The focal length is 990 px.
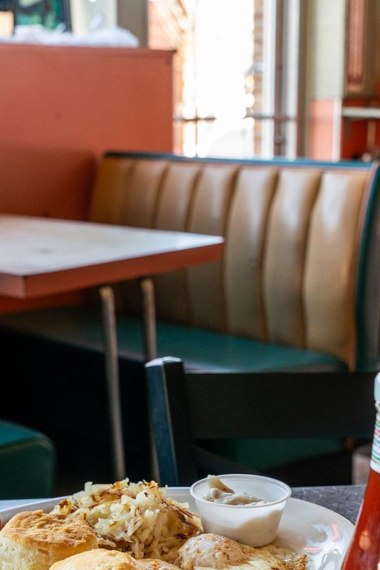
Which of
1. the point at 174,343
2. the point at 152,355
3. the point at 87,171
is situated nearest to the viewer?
the point at 152,355

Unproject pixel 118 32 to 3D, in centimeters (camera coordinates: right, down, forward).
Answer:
(-30, -105, 422)

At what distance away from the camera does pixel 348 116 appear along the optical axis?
5755mm

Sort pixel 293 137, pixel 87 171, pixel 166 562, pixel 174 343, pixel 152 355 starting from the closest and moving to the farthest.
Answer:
pixel 166 562
pixel 152 355
pixel 174 343
pixel 87 171
pixel 293 137

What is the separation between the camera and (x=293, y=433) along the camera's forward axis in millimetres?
1497

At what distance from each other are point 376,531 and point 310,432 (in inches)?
34.8

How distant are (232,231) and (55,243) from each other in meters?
0.96

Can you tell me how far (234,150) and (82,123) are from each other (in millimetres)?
1792

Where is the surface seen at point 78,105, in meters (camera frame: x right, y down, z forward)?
(-0.44, -0.70, 3.96)

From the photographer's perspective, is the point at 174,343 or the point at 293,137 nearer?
the point at 174,343

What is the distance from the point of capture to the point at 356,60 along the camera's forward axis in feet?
19.1

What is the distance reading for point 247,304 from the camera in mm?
3455

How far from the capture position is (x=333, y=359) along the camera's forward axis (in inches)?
124

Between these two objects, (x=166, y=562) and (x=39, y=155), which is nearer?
(x=166, y=562)

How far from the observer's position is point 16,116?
12.3 feet

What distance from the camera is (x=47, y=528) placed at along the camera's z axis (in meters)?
0.89

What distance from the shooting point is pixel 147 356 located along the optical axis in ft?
9.20

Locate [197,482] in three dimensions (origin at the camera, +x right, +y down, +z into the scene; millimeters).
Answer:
(8, 205, 1011)

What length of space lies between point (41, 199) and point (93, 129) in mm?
371

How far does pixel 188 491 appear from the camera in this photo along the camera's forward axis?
3.65ft

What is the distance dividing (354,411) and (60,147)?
2.64 meters

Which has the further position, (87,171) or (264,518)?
(87,171)

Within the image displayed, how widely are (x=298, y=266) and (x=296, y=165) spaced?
1.12ft
